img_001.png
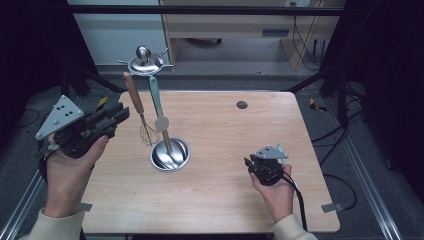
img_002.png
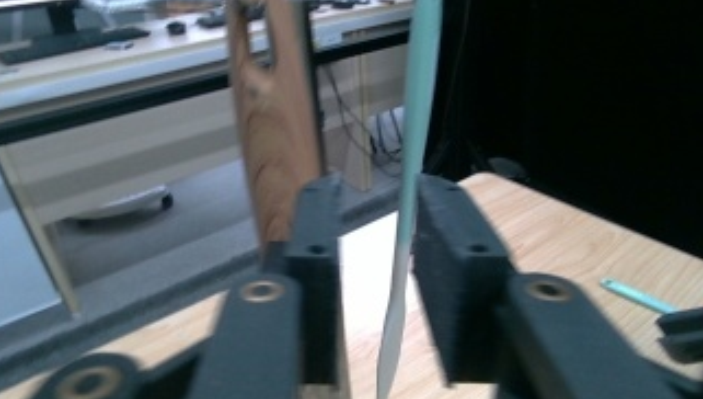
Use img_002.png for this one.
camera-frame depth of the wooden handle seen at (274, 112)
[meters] Roughly 0.14 m from the viewpoint.
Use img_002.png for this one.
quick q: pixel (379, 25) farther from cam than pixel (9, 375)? yep
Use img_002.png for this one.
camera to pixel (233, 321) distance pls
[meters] The camera is 0.06 m from pixel (233, 321).
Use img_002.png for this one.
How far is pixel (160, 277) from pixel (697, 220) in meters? About 1.64 m.
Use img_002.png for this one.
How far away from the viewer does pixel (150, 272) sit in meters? Roughly 1.60 m from the viewpoint.
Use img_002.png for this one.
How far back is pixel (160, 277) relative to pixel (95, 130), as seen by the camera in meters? 0.27 m behind.
